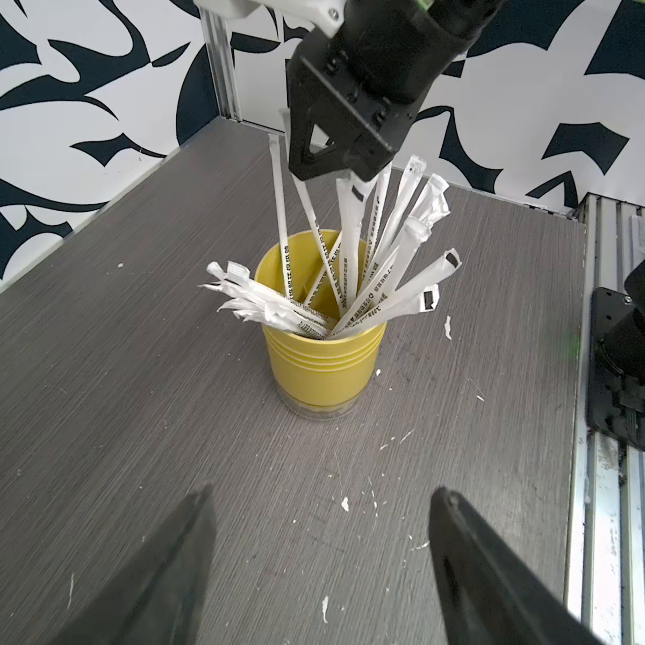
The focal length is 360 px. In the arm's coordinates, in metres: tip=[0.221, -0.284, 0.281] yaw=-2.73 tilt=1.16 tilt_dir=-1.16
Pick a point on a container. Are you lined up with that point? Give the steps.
Container: at (322, 370)
Going straight down, the gripper lands at: (320, 590)
Offset right in the image ~ 0.004 m
Offset up in the image ~ 0.130 m
Image right, in the arm's axes = (cos(yaw), sin(yaw)) = (cos(-2.73), sin(-2.73)) = (-0.916, -0.400)
Image up, in the arm's axes = (-sin(yaw), cos(yaw)) = (0.400, -0.916)
Move = offset right * image right + offset up * image up = 0.004 * (-0.916, -0.400) + 0.130 * (0.400, -0.916) = (0.048, -0.121) m
Target = tip + move = (0.221, -0.284) + (0.048, -0.121) = (0.269, -0.405) m
Length of the move = sqrt(0.048**2 + (-0.121)**2) = 0.130 m
Lined up (within 0.02 m)? 0.130 >= 0.02, so no
